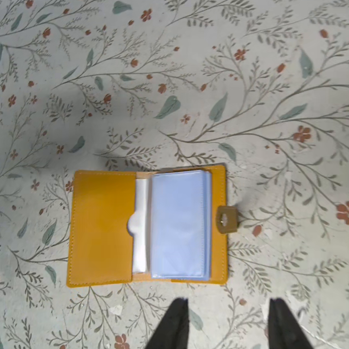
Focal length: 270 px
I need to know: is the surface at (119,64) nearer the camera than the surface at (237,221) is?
no
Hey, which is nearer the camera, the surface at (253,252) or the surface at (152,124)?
the surface at (253,252)
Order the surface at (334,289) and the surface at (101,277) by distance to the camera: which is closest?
the surface at (334,289)
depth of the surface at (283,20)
about 25.5 centimetres
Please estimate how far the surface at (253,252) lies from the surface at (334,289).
about 7.2 centimetres
